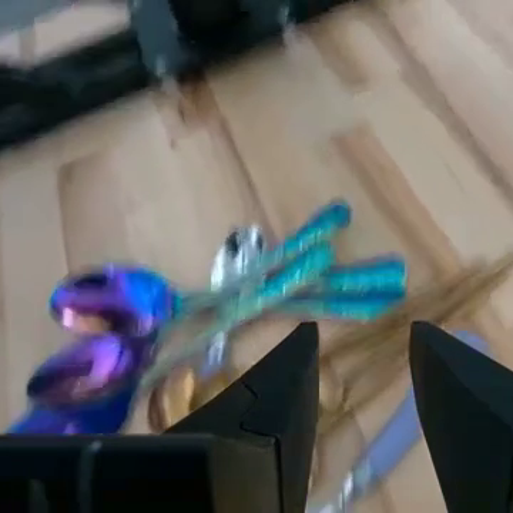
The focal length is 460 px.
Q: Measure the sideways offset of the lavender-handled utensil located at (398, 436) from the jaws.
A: right 23 mm
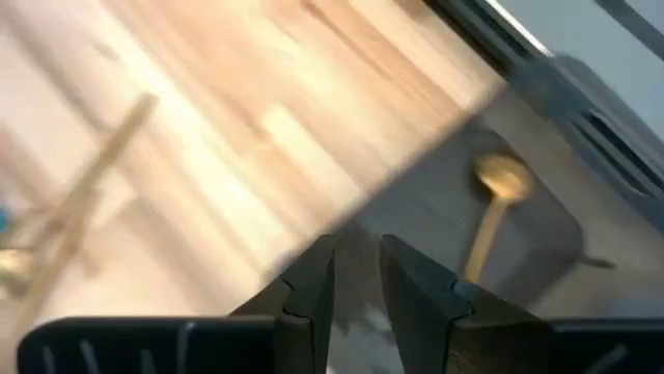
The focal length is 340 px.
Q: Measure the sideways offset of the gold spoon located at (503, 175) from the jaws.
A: right 104 mm
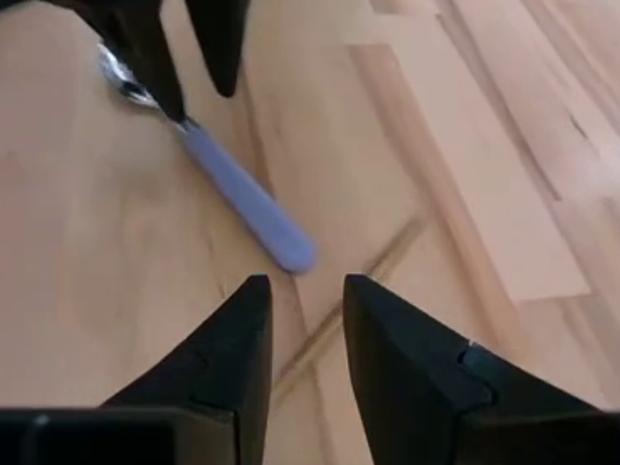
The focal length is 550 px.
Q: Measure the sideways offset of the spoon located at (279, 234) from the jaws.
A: left 4 mm
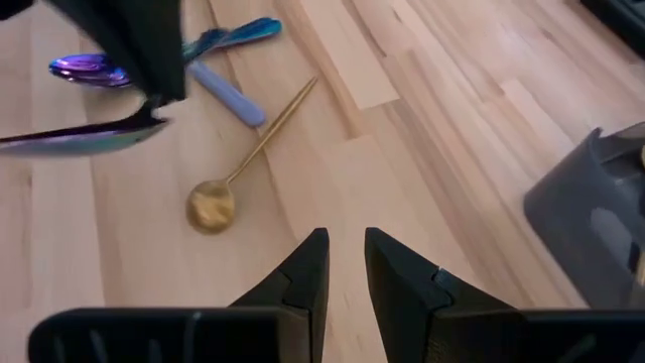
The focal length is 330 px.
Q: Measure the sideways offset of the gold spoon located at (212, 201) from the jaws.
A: left 92 mm
